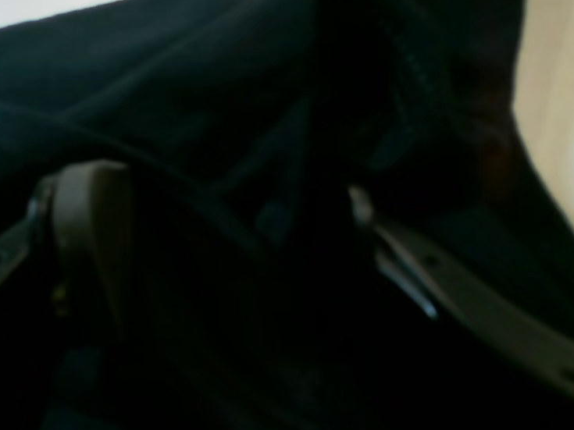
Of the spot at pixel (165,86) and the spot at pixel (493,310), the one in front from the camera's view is the spot at pixel (493,310).
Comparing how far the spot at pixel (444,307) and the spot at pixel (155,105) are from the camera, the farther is the spot at pixel (155,105).
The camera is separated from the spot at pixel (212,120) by 11.5 cm.
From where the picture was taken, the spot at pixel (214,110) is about 11.5 cm away.
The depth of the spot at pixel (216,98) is 11.5 cm.
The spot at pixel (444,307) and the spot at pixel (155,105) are 8.7 cm apart.
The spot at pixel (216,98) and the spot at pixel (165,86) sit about 1.5 cm from each other.
